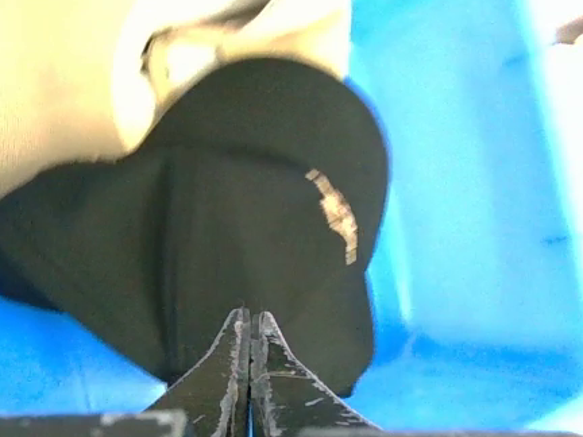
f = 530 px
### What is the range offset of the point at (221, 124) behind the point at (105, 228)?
2.7in

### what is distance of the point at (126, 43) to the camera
9.7in

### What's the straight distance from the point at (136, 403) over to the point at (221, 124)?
5.9in

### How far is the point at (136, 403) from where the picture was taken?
10.3in

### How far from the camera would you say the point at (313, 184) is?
10.1in

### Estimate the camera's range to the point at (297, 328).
9.3in

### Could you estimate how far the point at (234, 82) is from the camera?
11.3in

